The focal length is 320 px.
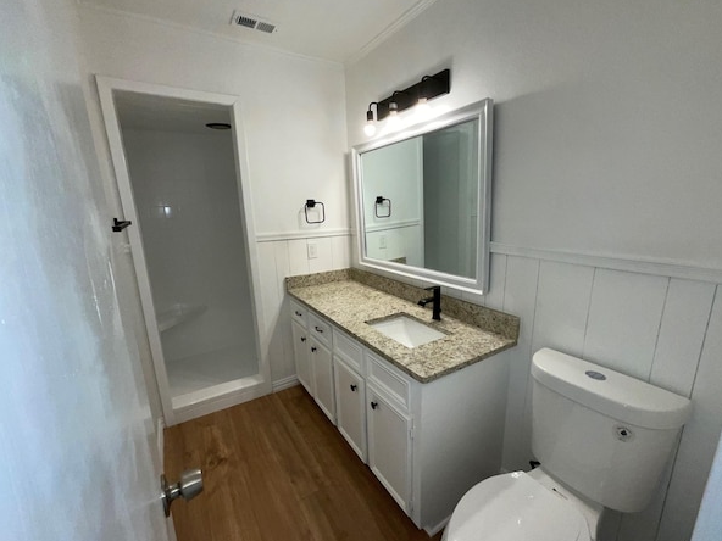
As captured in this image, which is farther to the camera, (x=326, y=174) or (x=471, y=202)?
(x=326, y=174)

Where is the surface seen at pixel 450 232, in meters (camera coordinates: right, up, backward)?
(0.47, 0.20, -1.66)

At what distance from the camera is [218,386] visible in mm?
2339

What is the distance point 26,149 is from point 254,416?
2224 millimetres

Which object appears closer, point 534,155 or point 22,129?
point 22,129

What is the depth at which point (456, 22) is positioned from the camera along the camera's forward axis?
4.78ft

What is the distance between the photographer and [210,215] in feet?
10.4

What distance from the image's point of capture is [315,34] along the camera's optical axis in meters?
1.90

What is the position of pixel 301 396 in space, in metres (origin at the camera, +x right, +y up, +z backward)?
(-0.44, -0.94, -2.37)

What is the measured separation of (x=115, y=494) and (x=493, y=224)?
1.46 metres

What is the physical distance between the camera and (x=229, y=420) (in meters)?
2.14

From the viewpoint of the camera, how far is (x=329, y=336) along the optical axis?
71.8 inches

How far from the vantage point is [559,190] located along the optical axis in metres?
1.18

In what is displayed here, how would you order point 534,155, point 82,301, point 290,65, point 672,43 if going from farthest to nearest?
point 290,65
point 534,155
point 672,43
point 82,301

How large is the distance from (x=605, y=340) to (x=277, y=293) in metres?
1.91

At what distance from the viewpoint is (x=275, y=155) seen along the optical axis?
2159 millimetres

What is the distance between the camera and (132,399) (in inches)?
23.0

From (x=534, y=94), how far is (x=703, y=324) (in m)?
0.94

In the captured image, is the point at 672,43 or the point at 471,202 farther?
the point at 471,202

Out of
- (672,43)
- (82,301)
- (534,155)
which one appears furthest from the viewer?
(534,155)

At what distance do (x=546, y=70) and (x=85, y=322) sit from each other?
150 cm

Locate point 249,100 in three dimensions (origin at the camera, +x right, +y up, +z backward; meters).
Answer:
(-0.69, 1.06, -2.04)

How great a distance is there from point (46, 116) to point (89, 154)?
0.32 meters
